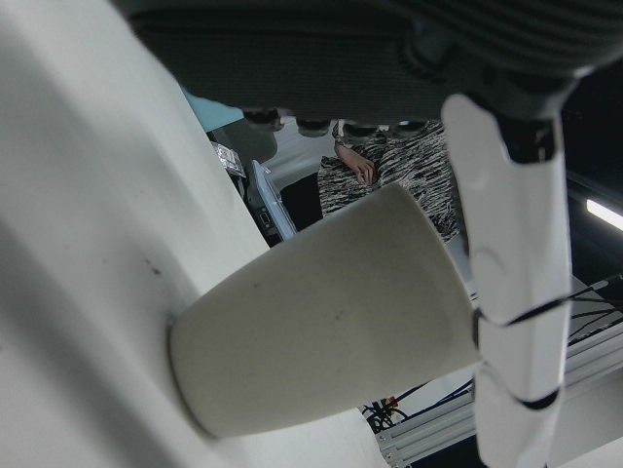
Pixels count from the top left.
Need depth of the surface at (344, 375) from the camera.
The surface at (344, 375) has a depth from the camera of 0.152 m.
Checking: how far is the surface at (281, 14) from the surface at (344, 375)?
As the crow flies, the surface at (281, 14) to the surface at (344, 375) is 0.116 m.
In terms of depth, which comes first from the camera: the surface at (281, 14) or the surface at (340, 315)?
The surface at (281, 14) and the surface at (340, 315) differ in depth, and the closer of them is the surface at (281, 14).
